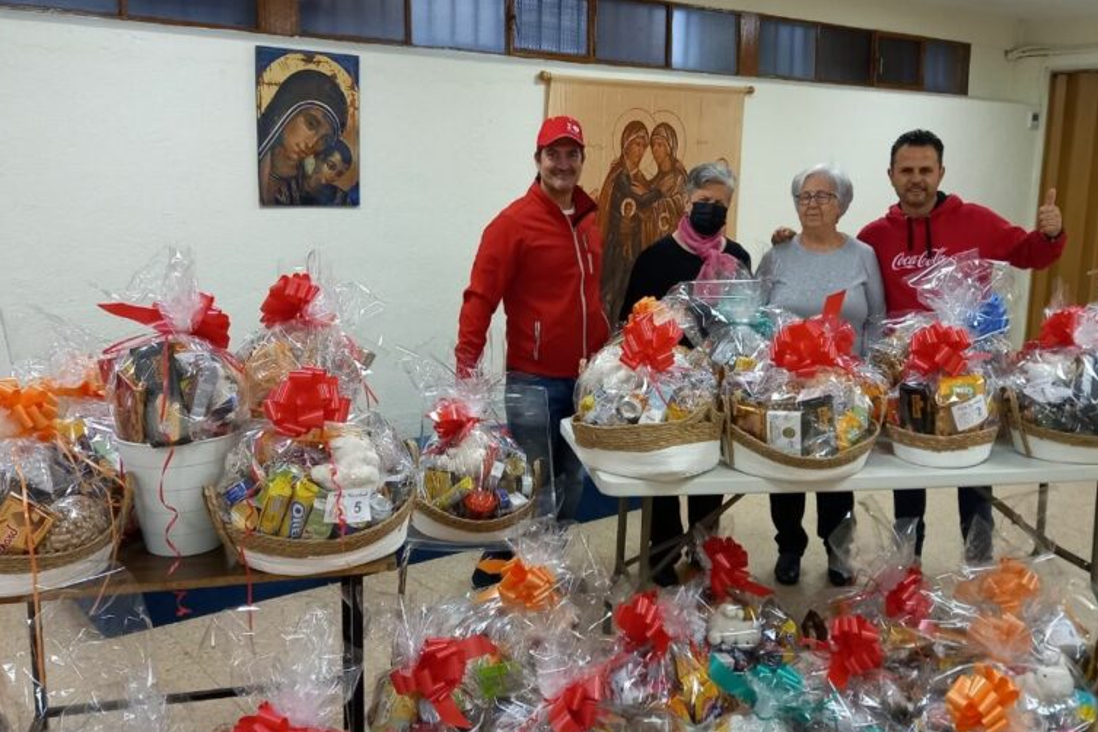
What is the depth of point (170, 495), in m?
1.799
